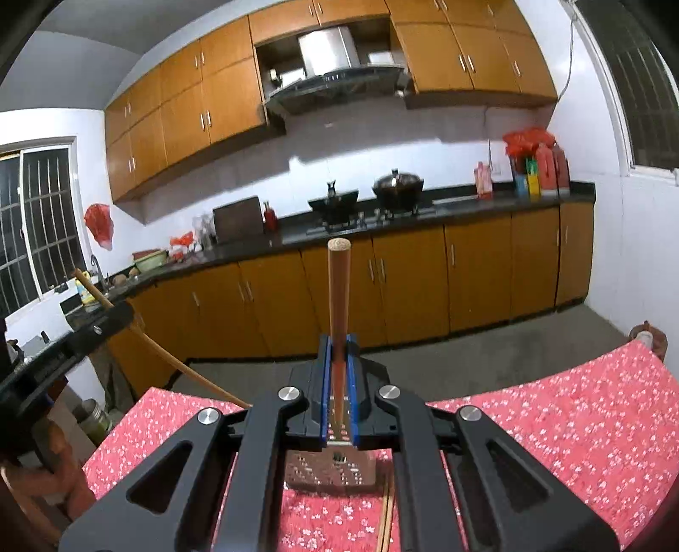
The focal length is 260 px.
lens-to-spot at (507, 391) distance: 0.3 meters.
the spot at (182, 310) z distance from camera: 1.6 meters.
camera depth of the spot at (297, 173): 1.8 meters.
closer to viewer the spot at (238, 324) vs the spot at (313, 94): The spot at (313, 94).
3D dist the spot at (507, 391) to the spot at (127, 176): 2.5 meters.
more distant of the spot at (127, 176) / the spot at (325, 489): The spot at (127, 176).
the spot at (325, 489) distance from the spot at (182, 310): 1.7 meters.
